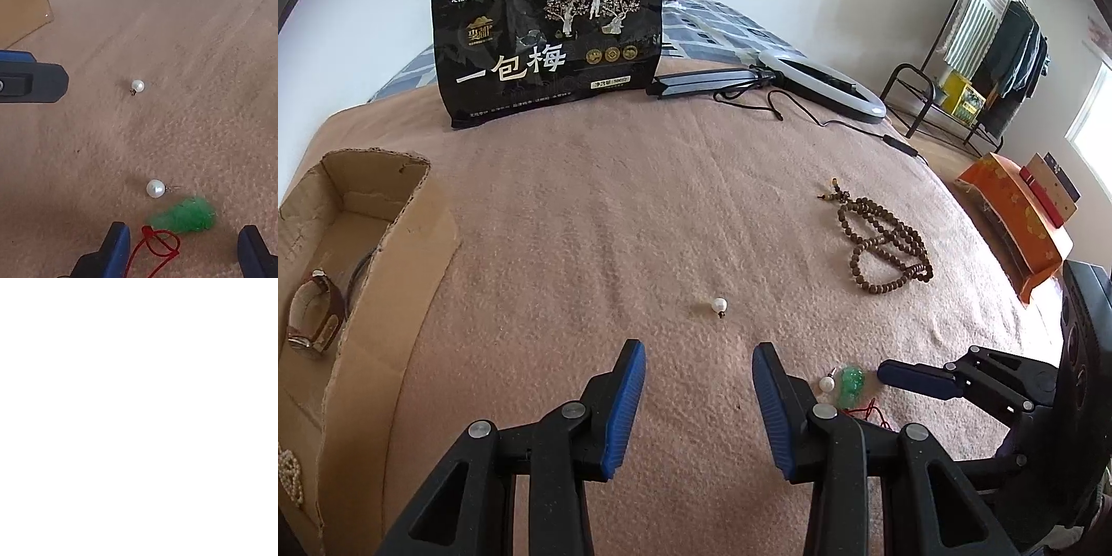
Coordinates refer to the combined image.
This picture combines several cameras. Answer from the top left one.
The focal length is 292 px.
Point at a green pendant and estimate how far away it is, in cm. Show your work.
Position in the image: (185, 215)
Endpoints: (147, 221), (215, 211)
Size in the image = sqrt((215 - 147)^2 + (221 - 211)^2) = 69 px
Actual size ≈ 3.2 cm
Distance from the camera = focal length * actual size / size in the image = 292 * 3.2 / 69 = 13.5 cm
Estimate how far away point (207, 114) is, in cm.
16.9
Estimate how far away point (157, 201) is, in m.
0.140
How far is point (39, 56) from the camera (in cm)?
22.8
